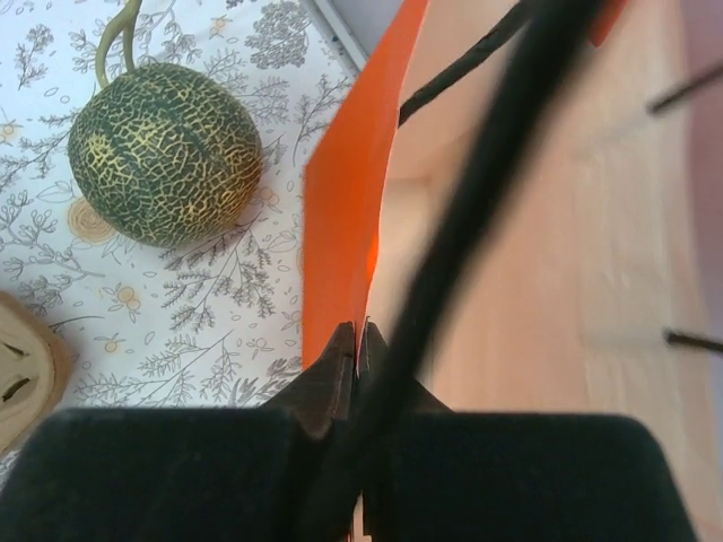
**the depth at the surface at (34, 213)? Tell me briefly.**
About 342 mm.

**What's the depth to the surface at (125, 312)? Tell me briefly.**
The camera is 351 mm from the surface at (125, 312).

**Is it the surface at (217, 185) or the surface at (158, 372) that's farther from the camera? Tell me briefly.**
Looks like the surface at (158, 372).

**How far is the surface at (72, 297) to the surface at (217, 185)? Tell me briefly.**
Looks like 171 mm.

